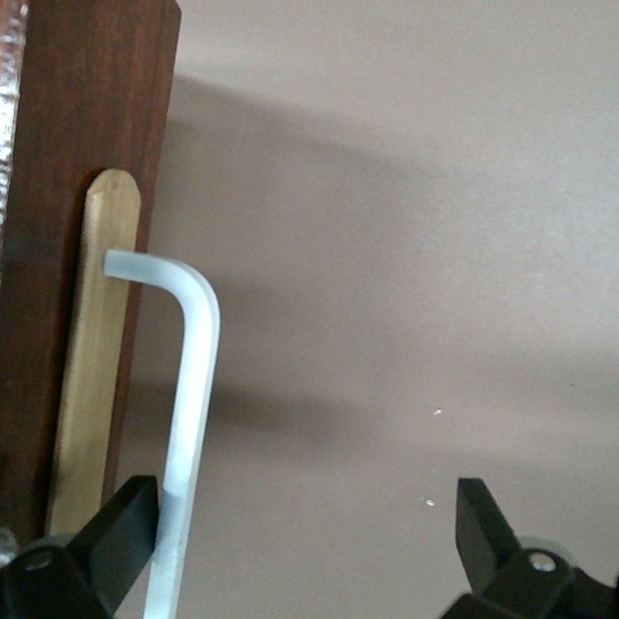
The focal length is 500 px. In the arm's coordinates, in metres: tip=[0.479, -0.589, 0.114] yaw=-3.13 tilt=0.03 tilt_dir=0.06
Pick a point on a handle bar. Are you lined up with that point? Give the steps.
Handle bar: pixel (188, 413)
Where the gripper would land: (329, 403)
Gap right in the picture ≈ -0.031 m
Gap up in the picture ≈ 0.037 m
Picture right, in the arm's axes = (cos(yaw), sin(yaw)) = (cos(-3.13), sin(-3.13)) = (-1.000, -0.012)
Picture up, in the arm's axes = (-sin(yaw), cos(yaw)) = (0.012, -1.000)
Move = gap right * picture right + gap up * picture up = -0.031 * (-1.000, -0.012) + 0.037 * (0.012, -1.000) = (0.031, -0.037) m
Target = tip + move = (0.479, -0.589) + (0.031, -0.037) = (0.510, -0.626) m
Length of the move = sqrt(0.031^2 + (-0.037)^2) = 0.048 m
Lined up (within 0.02 m)? 0.048 >= 0.02, so no
